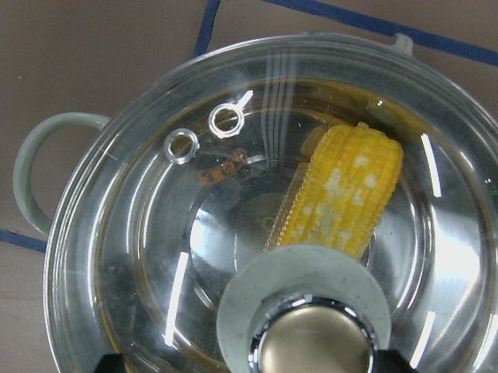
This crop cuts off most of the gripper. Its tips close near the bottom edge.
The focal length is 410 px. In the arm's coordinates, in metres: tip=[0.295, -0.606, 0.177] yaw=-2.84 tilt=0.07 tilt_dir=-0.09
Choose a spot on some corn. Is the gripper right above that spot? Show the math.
Corn: at (344, 189)
Where the gripper would land: (247, 360)
Gap right in the image ≈ 0.055 m
Gap up in the image ≈ 0.062 m
Image right, in the arm's axes = (cos(yaw), sin(yaw)) = (cos(-2.84), sin(-2.84)) = (-0.955, -0.297)
Image up, in the arm's axes = (-sin(yaw), cos(yaw)) = (0.297, -0.955)
Move = gap right × image right + gap up × image up = 0.055 × (-0.955, -0.297) + 0.062 × (0.297, -0.955) = (-0.034, -0.076) m
New position = tip + move = (0.295, -0.606) + (-0.034, -0.076) = (0.261, -0.682) m
Distance to move = √((-0.034)² + (-0.076)²) = 0.083 m
Lined up (within 0.02 m)? 0.083 ≥ 0.02, so no
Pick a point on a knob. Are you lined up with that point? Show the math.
Knob: at (311, 358)
Where the gripper would land: (247, 360)
Gap right in the image ≈ 0.022 m
Gap up in the image ≈ 0.009 m
Image right, in the arm's axes = (cos(yaw), sin(yaw)) = (cos(-2.84), sin(-2.84)) = (-0.955, -0.297)
Image up, in the arm's axes = (-sin(yaw), cos(yaw)) = (0.297, -0.955)
Move = gap right × image right + gap up × image up = 0.022 × (-0.955, -0.297) + 0.009 × (0.297, -0.955) = (-0.018, -0.015) m
New position = tip + move = (0.295, -0.606) + (-0.018, -0.015) = (0.277, -0.621) m
Distance to move = √((-0.018)² + (-0.015)²) = 0.023 m
Lined up (within 0.02 m)? 0.023 ≥ 0.02, so no
